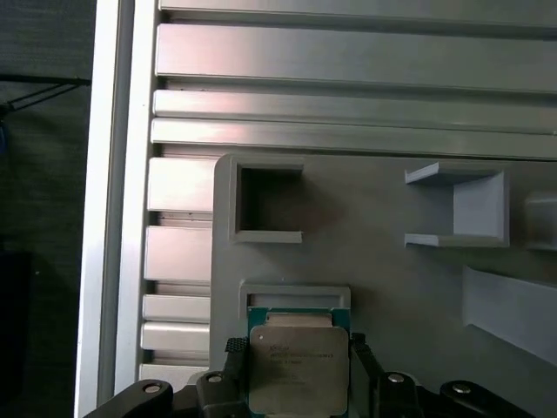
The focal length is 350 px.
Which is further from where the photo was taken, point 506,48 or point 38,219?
point 38,219

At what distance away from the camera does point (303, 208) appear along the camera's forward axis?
0.194 m

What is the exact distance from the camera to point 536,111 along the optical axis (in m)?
0.202

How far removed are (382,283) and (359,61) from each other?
0.425 feet

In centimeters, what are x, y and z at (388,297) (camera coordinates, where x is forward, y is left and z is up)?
(19.2, -6.2, -4.7)

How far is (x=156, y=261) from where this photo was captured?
0.201 m

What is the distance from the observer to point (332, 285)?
192 millimetres

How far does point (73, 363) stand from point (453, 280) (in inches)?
46.79

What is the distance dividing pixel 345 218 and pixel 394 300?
53 mm

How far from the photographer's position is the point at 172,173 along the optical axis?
20.2 centimetres

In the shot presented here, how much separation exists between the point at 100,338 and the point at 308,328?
0.425ft

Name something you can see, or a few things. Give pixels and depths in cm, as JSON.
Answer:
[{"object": "cpu", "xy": [299, 366], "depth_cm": 14.6}, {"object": "shallow pocket", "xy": [296, 294], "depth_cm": 18.0}, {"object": "grey holder plate", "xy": [392, 287], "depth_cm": 19.3}]

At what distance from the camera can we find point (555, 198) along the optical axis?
0.581ft

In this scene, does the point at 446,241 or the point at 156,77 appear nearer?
the point at 446,241

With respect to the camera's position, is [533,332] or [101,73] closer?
[533,332]

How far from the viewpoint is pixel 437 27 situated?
20.5cm

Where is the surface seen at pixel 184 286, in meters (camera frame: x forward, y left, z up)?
(0.203, 0.054, -0.044)

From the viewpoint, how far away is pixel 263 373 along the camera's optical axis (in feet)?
0.478
